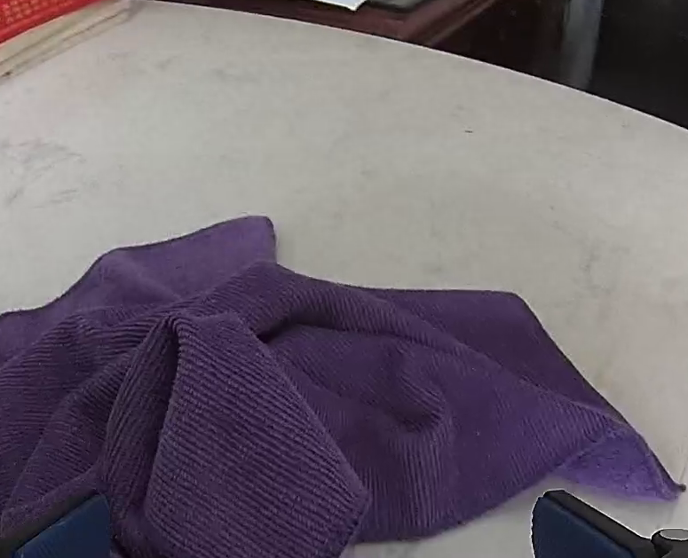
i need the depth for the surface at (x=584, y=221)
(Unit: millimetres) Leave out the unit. 342
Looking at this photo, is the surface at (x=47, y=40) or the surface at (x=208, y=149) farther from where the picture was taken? surface at (x=47, y=40)
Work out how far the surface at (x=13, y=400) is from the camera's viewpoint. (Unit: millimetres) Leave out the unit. 213
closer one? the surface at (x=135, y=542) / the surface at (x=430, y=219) surface at (x=135, y=542)
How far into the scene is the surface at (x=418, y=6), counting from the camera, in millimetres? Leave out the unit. 678
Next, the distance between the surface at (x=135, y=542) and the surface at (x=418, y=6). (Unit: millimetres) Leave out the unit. 651
